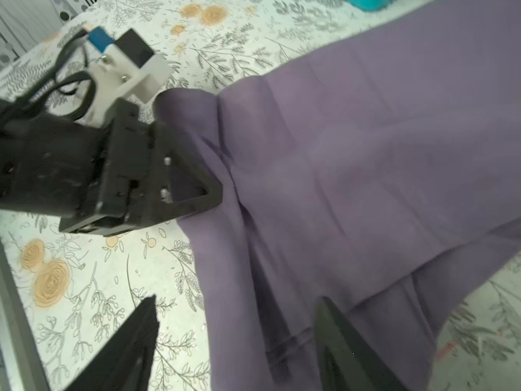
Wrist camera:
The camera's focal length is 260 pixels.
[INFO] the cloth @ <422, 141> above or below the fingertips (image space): Above.
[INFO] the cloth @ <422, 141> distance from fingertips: 19.5 centimeters.
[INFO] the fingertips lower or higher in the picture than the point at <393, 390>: Higher.
